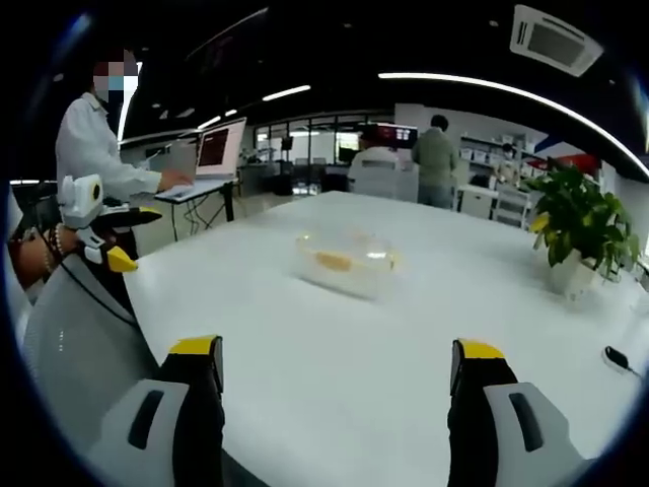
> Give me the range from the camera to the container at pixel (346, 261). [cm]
34.1 centimeters
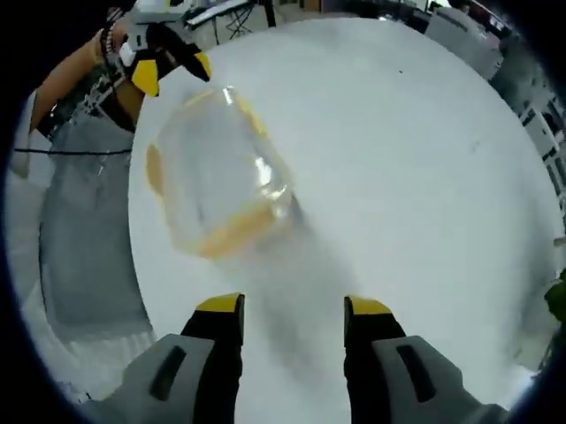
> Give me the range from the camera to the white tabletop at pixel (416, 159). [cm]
19.6 centimeters
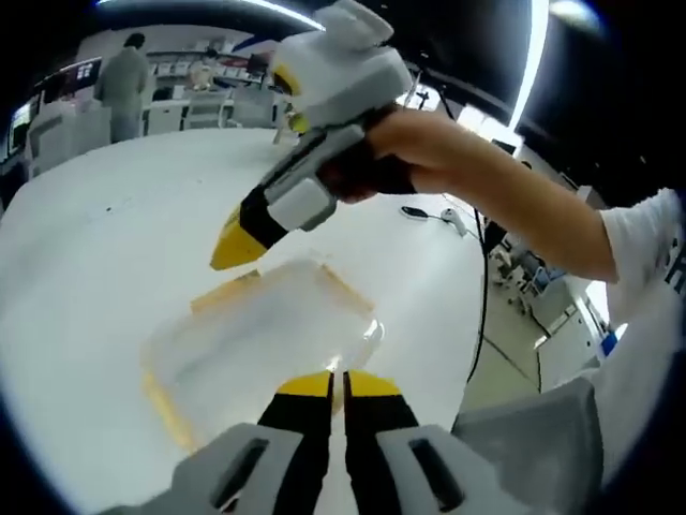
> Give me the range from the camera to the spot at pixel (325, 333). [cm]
24.9 centimeters
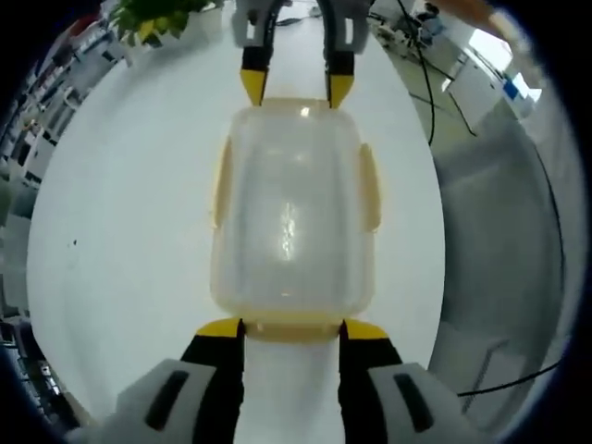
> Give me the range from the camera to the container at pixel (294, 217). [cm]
18.2 centimeters
